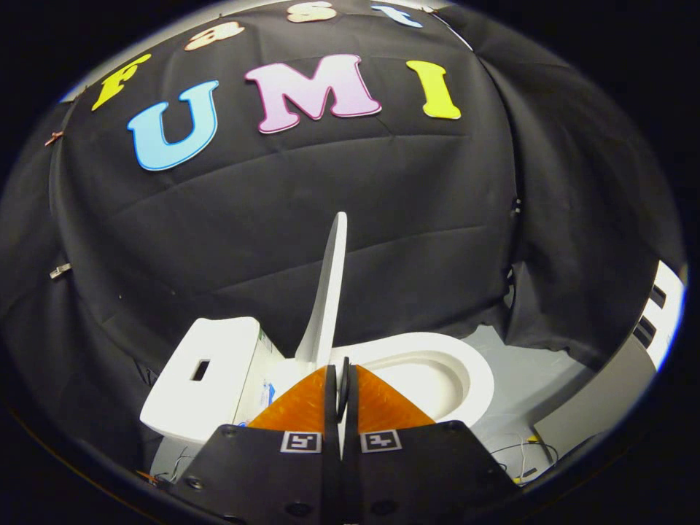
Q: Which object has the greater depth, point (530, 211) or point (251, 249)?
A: Point (530, 211).
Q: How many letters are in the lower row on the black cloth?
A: There are three letters in the lower row.
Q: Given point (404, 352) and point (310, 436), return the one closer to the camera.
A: Point (310, 436).
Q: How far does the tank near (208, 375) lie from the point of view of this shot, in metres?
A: 0.332 meters.
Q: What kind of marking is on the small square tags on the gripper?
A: A blocky black-and-white pattern
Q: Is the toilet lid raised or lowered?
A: The toilet lid is raised.
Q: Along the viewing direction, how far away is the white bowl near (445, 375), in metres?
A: 0.487 meters.
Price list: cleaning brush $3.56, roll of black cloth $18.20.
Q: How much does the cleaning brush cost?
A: The cleaning brush costs $3.56.
